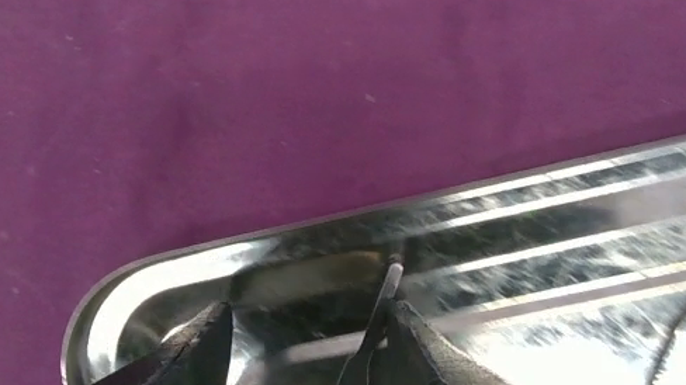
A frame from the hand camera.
1. Along the approach vector, what's the offset from the TCP to the maroon cloth wrap at column 137, row 66 in mm? Number only.
51
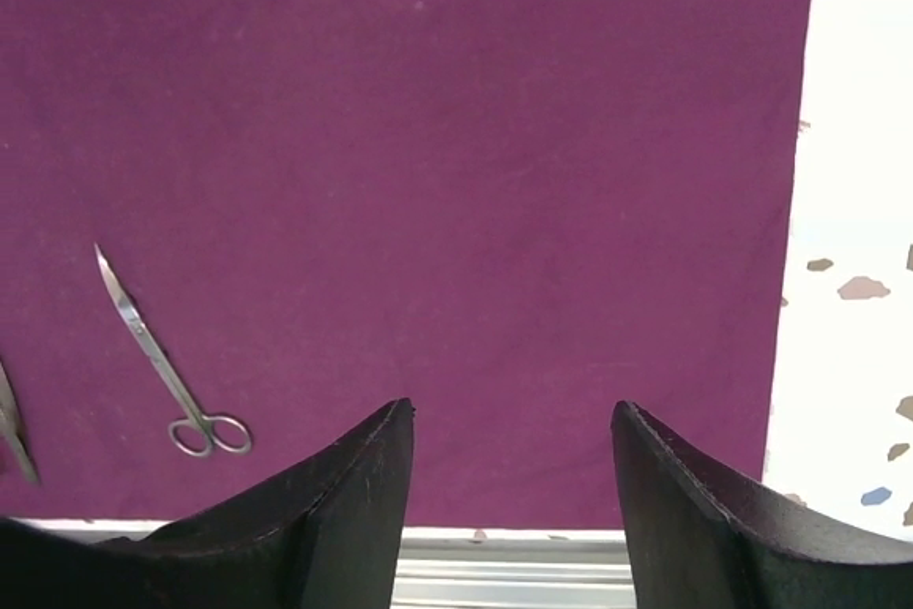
2. Along the approach vector, what's the offset from the TCP to the scissors at column 201, row 425 in mm? Number only.
108
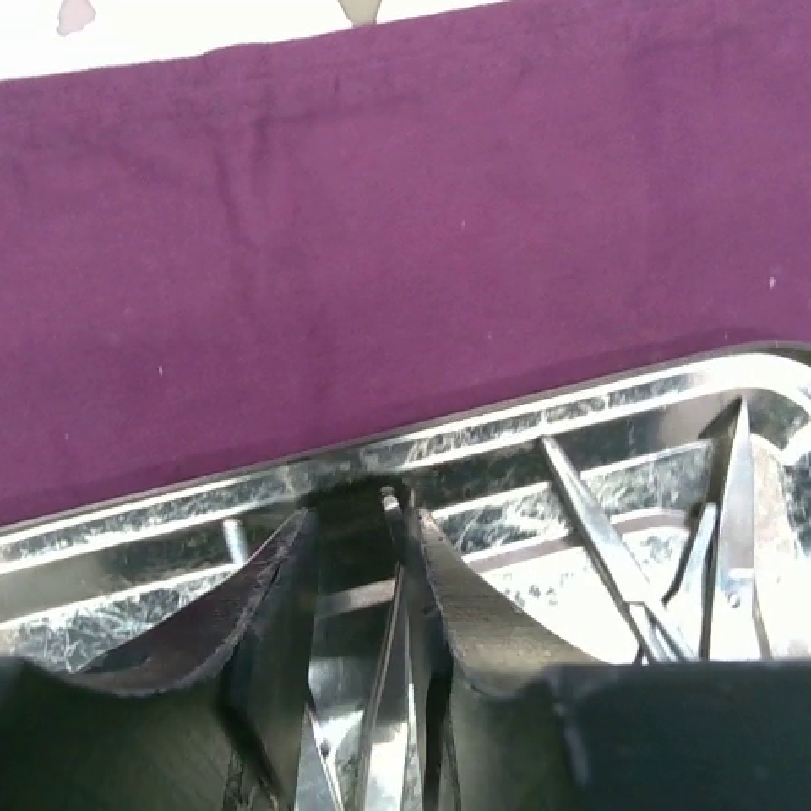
3. Along the approach vector, what's the offset from the TCP to the purple cloth at column 142, row 277 in mm? Number only.
43
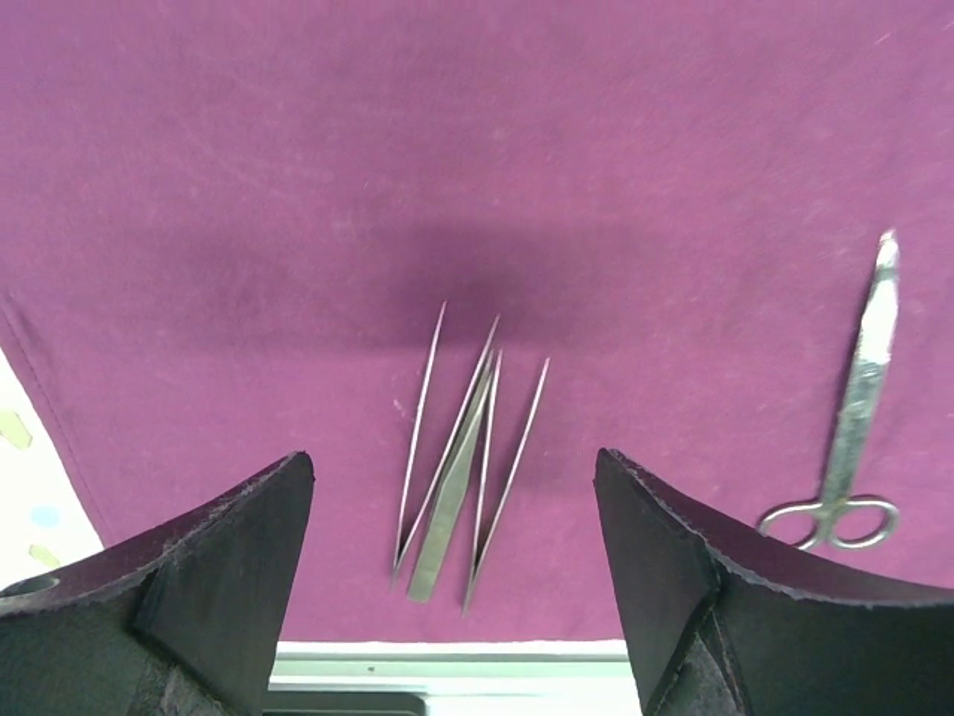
4. Along the approach vector, what's the offset from the TCP to the purple cloth at column 254, row 190 in mm? Number only.
69
